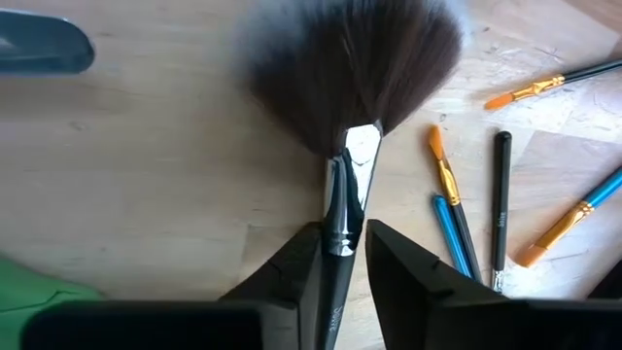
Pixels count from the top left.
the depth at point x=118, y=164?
69 mm
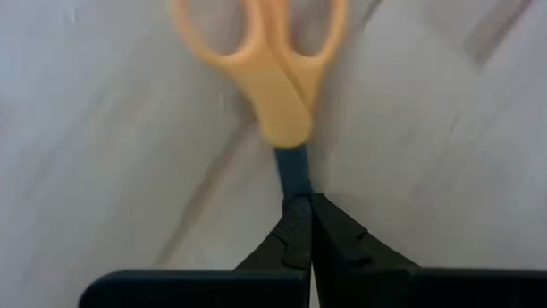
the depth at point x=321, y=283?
83 mm
